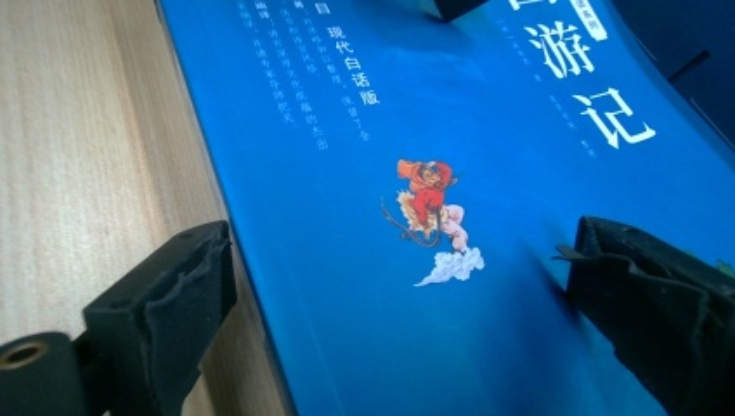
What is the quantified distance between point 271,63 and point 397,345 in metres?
0.081

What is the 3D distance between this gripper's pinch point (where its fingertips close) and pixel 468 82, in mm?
55

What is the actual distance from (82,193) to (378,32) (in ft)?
0.328

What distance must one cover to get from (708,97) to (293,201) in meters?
0.167

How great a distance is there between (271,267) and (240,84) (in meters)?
0.051

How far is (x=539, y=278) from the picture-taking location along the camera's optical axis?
0.085 m

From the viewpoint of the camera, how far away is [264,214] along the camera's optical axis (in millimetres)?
86

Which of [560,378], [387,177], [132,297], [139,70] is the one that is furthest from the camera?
[139,70]

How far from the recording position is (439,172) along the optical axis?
4.04 inches

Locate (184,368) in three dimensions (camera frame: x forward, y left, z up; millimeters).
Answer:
(64, 31, -28)

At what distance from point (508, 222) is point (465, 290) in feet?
0.080

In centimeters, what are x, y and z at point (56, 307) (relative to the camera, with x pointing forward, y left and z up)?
(9.2, 7.6, -2.5)

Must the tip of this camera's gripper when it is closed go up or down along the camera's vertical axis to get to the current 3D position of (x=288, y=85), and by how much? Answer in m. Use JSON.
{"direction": "up", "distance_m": 0.040}

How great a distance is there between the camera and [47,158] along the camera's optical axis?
107 mm

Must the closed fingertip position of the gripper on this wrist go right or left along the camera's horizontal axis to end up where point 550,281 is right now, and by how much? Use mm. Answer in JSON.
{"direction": "right", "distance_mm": 33}

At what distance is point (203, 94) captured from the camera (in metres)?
0.096

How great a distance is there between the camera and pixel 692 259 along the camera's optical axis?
65 millimetres

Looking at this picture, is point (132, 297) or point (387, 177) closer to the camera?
point (132, 297)

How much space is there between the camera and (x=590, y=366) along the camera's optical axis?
0.260 feet

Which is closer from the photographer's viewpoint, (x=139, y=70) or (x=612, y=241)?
(x=612, y=241)

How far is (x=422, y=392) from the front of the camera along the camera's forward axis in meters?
0.078

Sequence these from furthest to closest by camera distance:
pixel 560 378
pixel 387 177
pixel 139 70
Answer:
pixel 139 70 > pixel 387 177 > pixel 560 378

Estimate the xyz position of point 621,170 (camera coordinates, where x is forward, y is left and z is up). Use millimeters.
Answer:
(108, -73, 11)

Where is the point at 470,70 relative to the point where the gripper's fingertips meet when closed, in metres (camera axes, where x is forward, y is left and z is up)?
(0.013, -0.026, 0.052)

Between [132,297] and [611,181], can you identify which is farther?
[611,181]

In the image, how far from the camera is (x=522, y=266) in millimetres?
89

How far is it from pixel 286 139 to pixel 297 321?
1.76 inches
